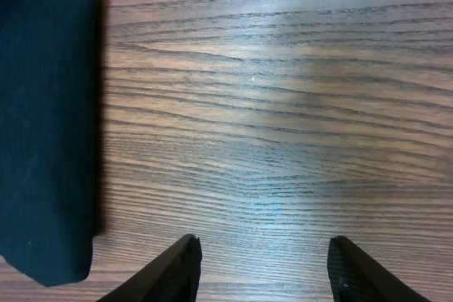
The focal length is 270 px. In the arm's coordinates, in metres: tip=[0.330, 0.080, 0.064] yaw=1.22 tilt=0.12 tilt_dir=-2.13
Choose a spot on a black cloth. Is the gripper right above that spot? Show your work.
Black cloth: pixel (46, 28)
Spot straight below the gripper: (277, 160)
Gap right in the image ≈ -0.115 m
Gap up in the image ≈ 0.072 m
Image right, in the arm's axes = (cos(yaw), sin(yaw)) = (cos(1.22), sin(1.22)) = (0.344, 0.939)
Image up, in the arm's axes = (-sin(yaw), cos(yaw)) = (-0.939, 0.344)
Move = gap right × image right + gap up × image up = -0.115 × (0.344, 0.939) + 0.072 × (-0.939, 0.344) = (-0.107, -0.083) m
Target = tip + move = (0.330, 0.080) + (-0.107, -0.083) = (0.223, -0.003) m
Distance to move = √((-0.107)² + (-0.083)²) = 0.135 m
Lined up (within 0.02 m)? 0.135 ≥ 0.02, so no
